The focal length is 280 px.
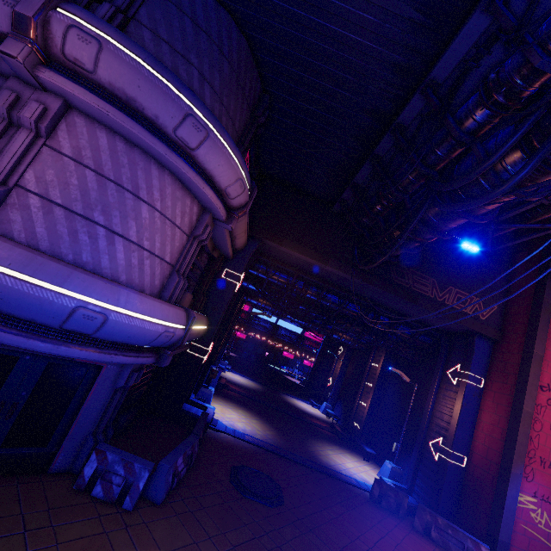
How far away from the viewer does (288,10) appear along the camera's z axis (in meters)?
7.12

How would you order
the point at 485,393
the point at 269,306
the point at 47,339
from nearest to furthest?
the point at 47,339
the point at 485,393
the point at 269,306

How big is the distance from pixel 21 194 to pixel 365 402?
24.6 m

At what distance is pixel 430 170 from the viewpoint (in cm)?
837

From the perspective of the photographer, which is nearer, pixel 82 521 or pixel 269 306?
pixel 82 521

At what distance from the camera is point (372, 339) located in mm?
18250

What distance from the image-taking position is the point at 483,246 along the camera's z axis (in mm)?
15594

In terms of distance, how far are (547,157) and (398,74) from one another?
4206mm

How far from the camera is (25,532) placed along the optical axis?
5.02 metres

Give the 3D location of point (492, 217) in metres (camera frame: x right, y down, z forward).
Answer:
(6.52, -1.75, 8.30)

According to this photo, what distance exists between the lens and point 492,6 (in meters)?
5.16

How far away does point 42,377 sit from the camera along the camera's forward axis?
6285 mm

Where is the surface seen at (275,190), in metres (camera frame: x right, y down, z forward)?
(0.02, -4.52, 14.69)

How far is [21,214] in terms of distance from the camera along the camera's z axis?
5.43 meters

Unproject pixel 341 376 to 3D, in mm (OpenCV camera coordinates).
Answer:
(7243, 11125, 30297)

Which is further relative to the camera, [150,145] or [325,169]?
[325,169]

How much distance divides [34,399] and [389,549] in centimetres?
1174

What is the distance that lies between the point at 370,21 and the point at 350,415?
2728 cm

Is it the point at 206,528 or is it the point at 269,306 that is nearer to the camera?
the point at 206,528

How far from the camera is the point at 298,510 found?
9.30 m

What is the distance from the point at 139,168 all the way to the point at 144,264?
90.8 inches

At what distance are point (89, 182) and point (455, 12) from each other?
8.67m

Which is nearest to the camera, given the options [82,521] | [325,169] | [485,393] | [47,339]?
[47,339]
